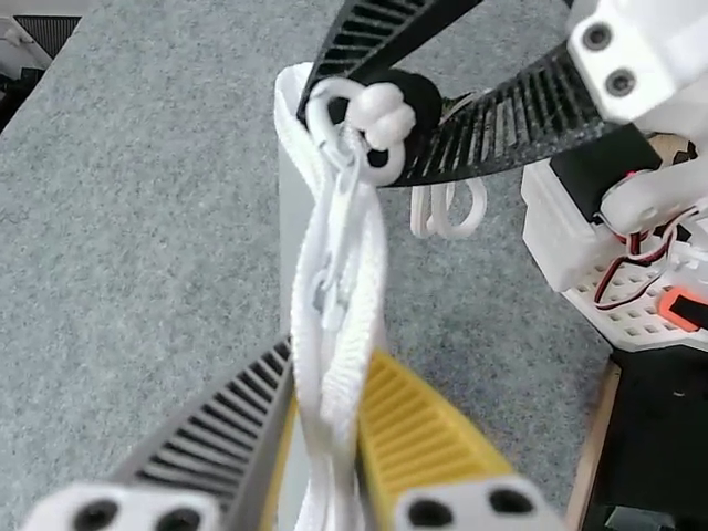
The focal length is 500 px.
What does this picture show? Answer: A gripper with ridged jaws holds a white cord or strap over a speckled grey surface, while another gripper with black ridged fingers reaches in near the top of it.
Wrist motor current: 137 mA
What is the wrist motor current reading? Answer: 137 mA
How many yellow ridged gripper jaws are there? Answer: One
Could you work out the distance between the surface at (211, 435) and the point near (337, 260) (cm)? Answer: 4.2
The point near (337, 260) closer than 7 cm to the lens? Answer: No
